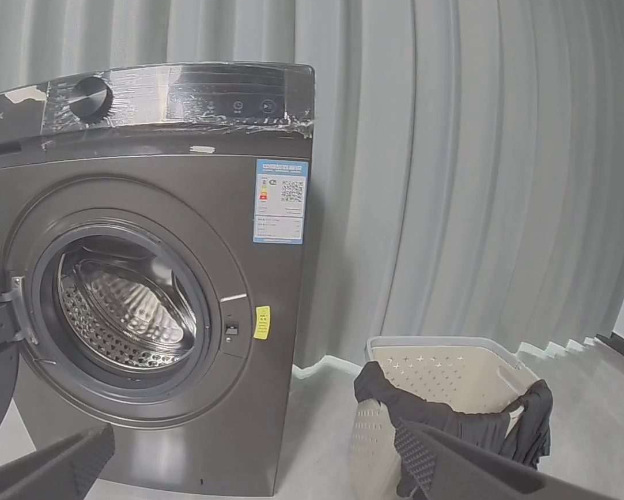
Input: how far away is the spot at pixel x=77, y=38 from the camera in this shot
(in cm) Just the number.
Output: 64.6
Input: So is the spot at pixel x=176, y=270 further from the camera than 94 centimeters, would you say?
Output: no
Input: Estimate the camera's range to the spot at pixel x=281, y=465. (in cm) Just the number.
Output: 65.8
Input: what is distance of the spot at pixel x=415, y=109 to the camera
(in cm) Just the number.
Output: 101.1
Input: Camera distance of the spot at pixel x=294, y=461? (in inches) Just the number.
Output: 26.7
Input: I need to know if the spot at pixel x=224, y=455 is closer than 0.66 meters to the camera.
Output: yes
